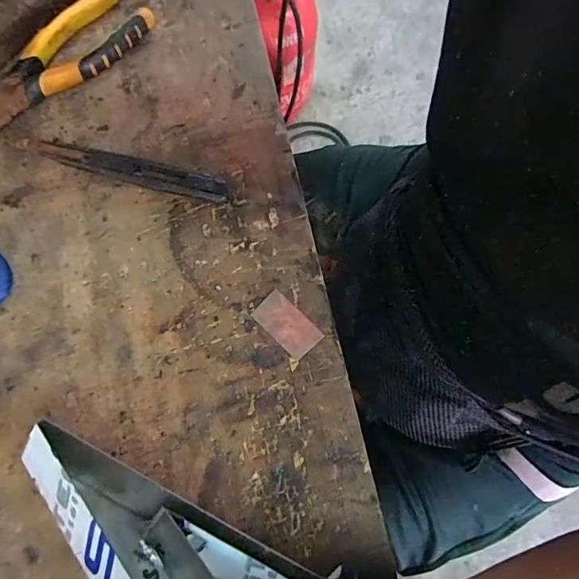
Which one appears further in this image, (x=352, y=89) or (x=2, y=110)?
(x=352, y=89)

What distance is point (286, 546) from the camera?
0.847 ft

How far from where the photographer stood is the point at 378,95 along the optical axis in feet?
4.325

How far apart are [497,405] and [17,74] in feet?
1.435

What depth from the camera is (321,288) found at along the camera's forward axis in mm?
311

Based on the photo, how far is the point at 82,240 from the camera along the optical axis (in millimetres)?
318

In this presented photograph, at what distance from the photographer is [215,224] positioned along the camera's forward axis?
323mm

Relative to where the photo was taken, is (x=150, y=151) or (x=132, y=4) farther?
(x=132, y=4)

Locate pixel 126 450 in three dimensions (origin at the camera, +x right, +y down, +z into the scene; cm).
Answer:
(-10.1, 10.1, 27.5)

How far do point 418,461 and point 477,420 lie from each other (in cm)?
6.8

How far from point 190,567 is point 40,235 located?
9.40 inches

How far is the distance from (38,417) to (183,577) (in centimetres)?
13.9

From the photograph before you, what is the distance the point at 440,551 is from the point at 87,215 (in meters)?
0.422

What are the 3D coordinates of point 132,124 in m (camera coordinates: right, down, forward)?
(-0.117, -0.122, 0.347)

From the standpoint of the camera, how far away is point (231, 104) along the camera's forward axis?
0.353 m

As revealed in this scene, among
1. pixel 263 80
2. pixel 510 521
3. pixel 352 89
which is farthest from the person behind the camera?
pixel 352 89

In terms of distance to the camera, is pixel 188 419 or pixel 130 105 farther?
pixel 130 105

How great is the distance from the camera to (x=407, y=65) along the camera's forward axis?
1.342 metres

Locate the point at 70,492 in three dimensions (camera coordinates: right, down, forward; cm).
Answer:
(-10.1, 9.3, 20.1)

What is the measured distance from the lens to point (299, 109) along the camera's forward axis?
1.274 metres

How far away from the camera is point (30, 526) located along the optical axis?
260mm

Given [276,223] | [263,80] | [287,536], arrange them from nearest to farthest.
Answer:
[287,536] < [276,223] < [263,80]

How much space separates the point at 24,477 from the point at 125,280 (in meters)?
0.138
